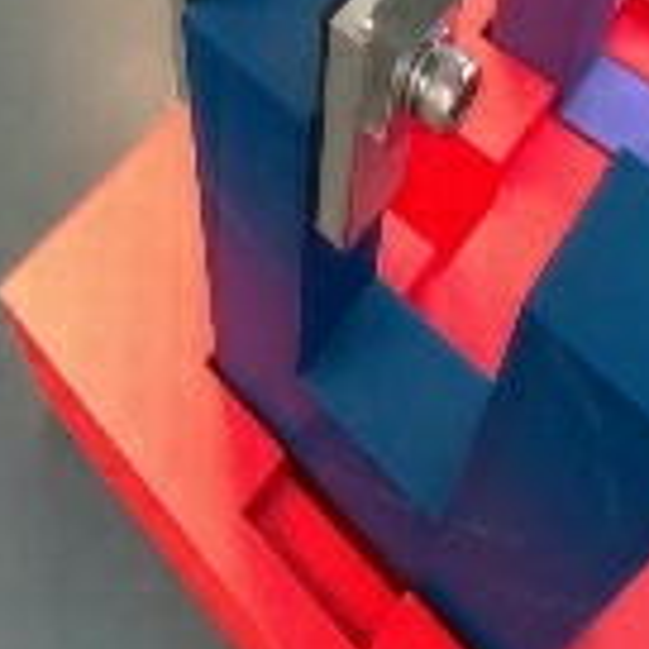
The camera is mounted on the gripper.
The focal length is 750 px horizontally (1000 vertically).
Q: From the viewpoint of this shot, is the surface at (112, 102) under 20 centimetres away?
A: No
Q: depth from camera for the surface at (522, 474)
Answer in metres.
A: Roughly 0.133 metres from the viewpoint.
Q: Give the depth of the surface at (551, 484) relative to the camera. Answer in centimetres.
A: Somewhere near 12.9 centimetres.
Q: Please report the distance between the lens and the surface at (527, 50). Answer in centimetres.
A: Somewhere near 25.8 centimetres.
